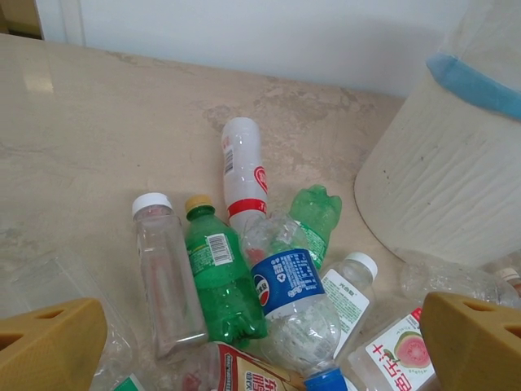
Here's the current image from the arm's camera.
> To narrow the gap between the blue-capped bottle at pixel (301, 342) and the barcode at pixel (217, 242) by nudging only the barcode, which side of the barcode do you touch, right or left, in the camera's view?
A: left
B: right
A
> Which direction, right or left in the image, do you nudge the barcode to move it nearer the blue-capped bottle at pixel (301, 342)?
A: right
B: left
A
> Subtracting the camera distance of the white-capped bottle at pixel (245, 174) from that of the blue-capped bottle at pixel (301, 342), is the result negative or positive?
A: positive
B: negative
B
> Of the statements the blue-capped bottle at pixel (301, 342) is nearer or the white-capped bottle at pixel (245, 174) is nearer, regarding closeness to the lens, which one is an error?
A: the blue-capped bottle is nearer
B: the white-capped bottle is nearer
B
